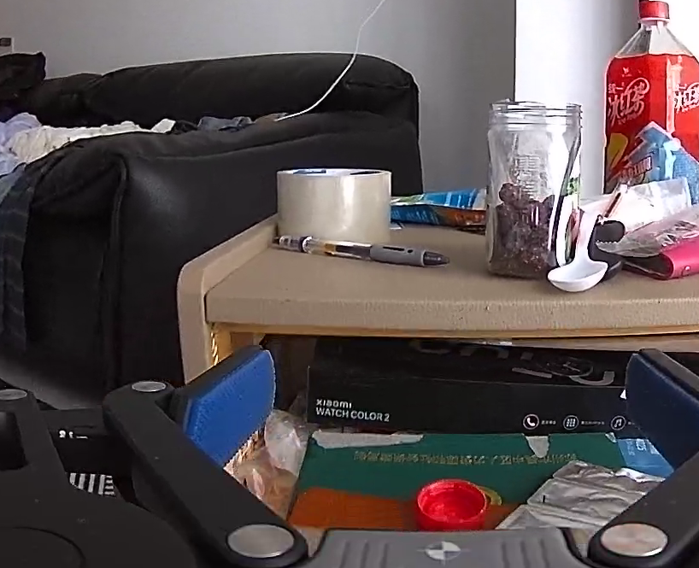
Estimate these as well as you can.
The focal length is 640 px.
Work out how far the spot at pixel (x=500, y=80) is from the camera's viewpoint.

171.4 cm.

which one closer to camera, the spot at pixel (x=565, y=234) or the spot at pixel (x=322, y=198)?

The spot at pixel (x=565, y=234).

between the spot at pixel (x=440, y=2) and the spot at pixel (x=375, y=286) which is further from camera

The spot at pixel (x=440, y=2).

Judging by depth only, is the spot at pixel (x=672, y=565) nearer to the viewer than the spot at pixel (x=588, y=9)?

Yep.

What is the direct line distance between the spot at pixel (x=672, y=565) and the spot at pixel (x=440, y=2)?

191.3 cm.

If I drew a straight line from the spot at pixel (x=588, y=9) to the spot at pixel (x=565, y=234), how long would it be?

97.9 cm.

